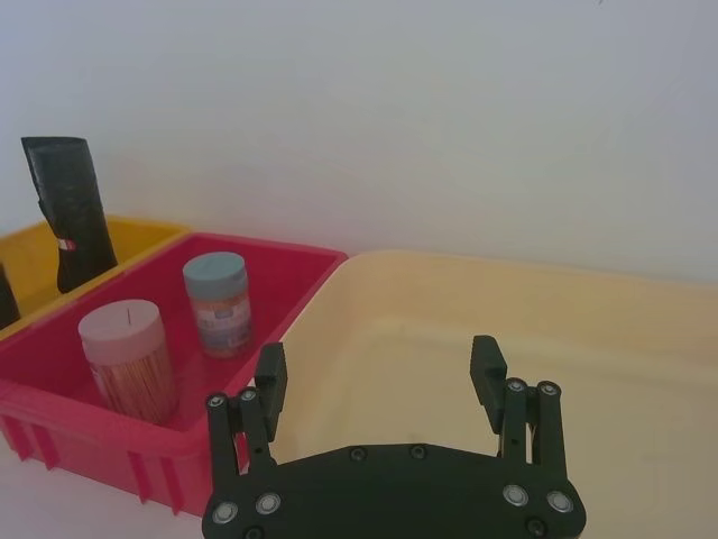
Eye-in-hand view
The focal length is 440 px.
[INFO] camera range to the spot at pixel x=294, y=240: 47.5 centimeters.
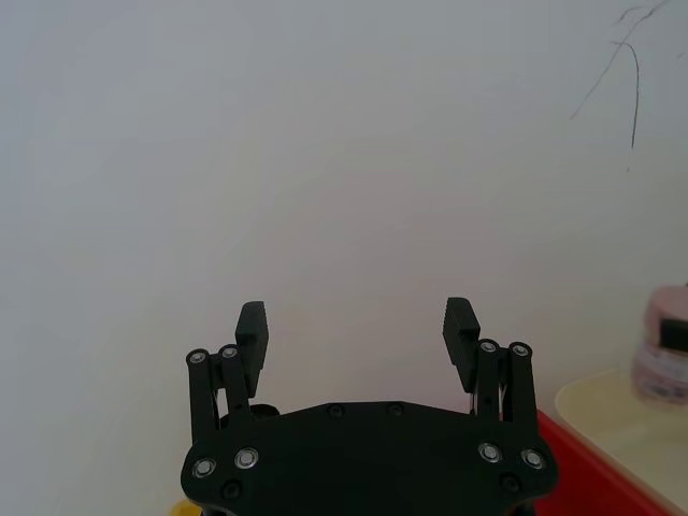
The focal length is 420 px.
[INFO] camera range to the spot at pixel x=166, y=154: 33.6 centimeters.
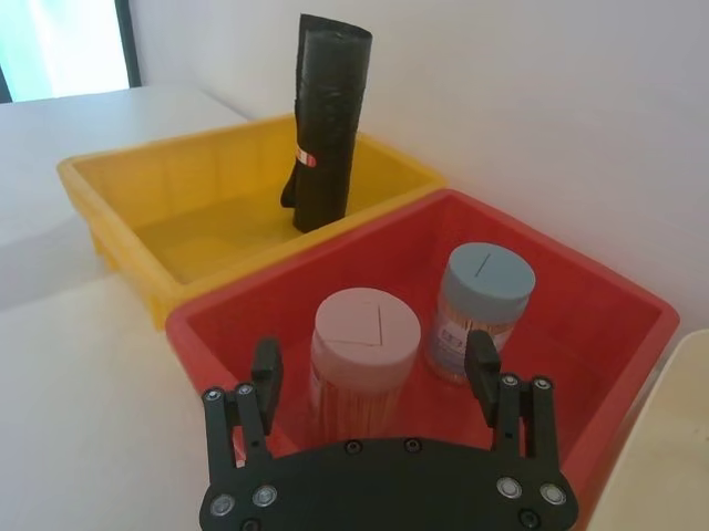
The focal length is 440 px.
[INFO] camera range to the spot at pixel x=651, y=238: 29.1 centimeters.
